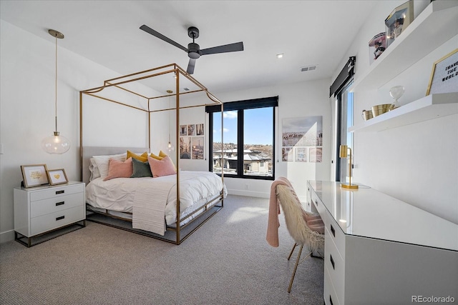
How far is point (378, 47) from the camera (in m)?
1.449
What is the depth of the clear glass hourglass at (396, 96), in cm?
124.4
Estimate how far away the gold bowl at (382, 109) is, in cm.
135.4
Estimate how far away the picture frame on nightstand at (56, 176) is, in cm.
244.7
